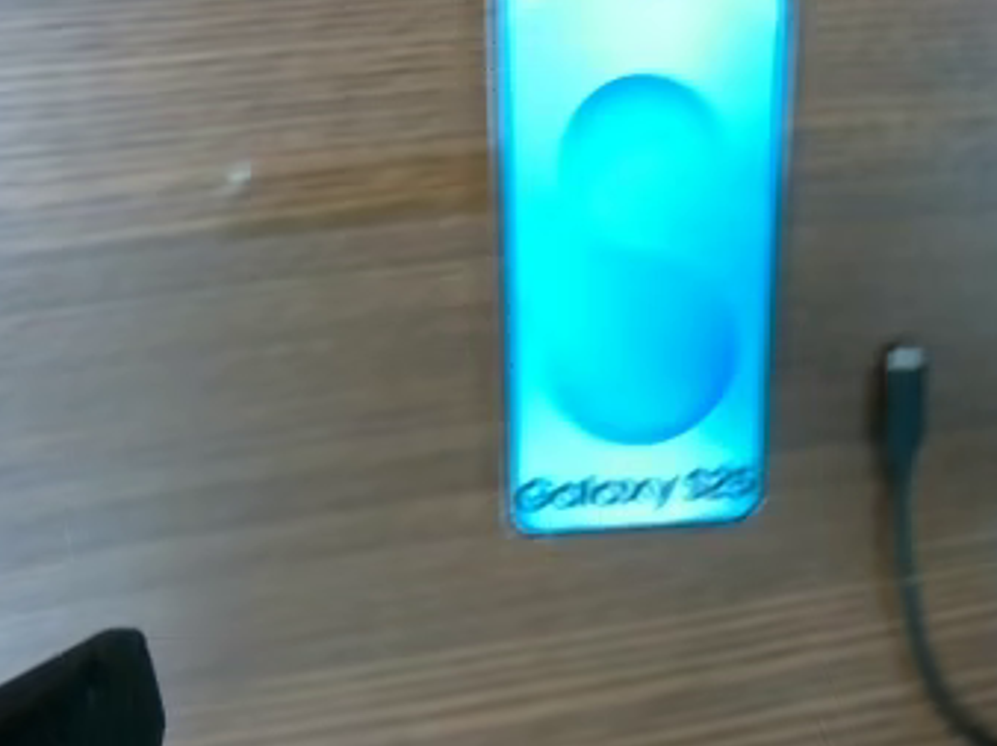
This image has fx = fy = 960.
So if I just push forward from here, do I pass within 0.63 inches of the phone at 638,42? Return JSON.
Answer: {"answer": false}
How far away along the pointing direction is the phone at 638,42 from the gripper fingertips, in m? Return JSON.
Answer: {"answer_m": 0.165}
